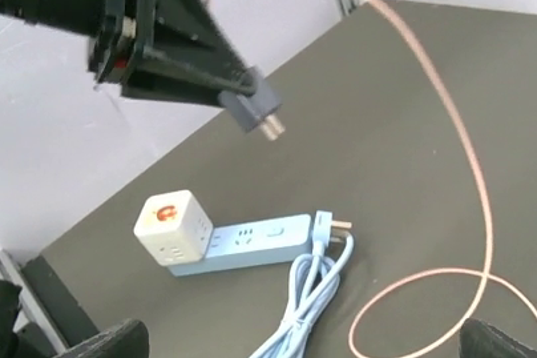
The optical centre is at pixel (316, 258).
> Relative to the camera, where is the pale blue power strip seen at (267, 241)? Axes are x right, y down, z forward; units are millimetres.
(-51, -18, 546)
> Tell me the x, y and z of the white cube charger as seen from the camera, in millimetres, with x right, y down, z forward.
(-142, -30, 519)
